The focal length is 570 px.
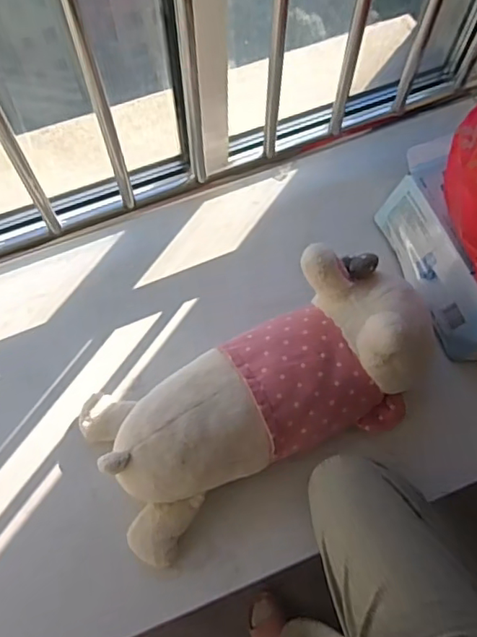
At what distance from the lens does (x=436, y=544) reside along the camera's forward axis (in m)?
0.69

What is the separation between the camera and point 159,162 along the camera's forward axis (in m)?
1.15

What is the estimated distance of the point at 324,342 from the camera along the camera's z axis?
84.2cm

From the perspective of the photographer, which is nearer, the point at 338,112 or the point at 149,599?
the point at 149,599

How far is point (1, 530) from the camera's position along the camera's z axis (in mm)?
874

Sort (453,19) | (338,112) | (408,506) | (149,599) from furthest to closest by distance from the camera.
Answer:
(453,19)
(338,112)
(149,599)
(408,506)

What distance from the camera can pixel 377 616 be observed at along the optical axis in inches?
24.69

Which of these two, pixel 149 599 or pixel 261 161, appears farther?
pixel 261 161

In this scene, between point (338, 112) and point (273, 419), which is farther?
point (338, 112)

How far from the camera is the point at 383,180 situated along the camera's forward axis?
1.27 m

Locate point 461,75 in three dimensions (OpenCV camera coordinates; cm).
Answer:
(41.6, -45.2, 107.9)

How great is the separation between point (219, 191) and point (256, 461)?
51.8cm

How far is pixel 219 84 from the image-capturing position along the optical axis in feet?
2.95

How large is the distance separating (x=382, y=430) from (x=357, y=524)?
0.717 ft

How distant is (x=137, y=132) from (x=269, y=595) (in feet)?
3.72

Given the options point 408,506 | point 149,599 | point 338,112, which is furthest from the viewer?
point 338,112

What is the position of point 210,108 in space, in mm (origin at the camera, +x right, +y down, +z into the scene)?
(-43, -320, 881)

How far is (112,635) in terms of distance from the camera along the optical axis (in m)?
0.82

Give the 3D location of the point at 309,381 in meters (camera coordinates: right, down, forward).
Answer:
(0.103, 0.092, 0.825)

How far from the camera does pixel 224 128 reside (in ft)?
3.26

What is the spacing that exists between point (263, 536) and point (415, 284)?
500 mm

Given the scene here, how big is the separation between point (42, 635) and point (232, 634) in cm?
74.9

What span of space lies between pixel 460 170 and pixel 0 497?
0.87m
